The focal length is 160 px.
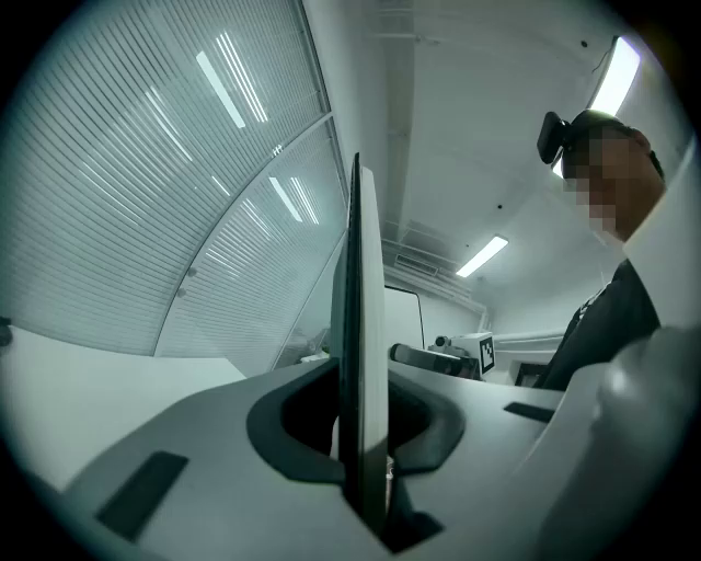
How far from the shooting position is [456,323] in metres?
3.829

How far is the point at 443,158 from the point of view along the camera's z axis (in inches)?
72.20

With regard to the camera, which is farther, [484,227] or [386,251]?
[386,251]

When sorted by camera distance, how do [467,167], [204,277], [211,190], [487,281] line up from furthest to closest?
[487,281], [467,167], [204,277], [211,190]

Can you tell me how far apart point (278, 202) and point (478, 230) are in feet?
10.565

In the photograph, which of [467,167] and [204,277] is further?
[467,167]

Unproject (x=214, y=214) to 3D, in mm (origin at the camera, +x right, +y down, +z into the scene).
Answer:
(-625, -303, 598)

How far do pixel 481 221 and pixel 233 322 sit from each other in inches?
140.99

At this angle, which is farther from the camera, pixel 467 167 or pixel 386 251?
pixel 386 251

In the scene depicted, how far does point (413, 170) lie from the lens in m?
2.198

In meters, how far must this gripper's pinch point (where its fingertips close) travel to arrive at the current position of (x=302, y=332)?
2.063

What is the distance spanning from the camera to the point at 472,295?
145.64 inches

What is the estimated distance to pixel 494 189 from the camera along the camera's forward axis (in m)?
1.788

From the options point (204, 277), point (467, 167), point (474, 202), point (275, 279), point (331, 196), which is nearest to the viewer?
point (204, 277)

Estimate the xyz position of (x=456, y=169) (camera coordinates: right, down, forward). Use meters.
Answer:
(1.509, -1.603, 1.876)

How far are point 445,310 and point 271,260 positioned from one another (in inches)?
168.94

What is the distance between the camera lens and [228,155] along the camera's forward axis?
20.68 inches

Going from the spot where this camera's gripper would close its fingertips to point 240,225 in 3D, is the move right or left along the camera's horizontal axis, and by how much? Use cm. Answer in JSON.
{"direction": "left", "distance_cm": 59.3}

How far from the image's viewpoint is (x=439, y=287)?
3738mm

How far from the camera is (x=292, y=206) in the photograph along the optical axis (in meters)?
1.064

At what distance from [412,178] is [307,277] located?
2.259 metres

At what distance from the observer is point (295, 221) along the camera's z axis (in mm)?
1150

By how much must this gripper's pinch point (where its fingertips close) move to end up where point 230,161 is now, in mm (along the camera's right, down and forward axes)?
(-552, -592, 441)

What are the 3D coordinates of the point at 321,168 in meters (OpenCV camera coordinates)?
(-0.234, -0.888, 1.147)

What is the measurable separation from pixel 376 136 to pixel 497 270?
332.2cm

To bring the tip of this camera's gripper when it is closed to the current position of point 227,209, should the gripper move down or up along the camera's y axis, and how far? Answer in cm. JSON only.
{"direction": "up", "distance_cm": 39.4}

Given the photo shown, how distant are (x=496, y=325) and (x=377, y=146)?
4.620m
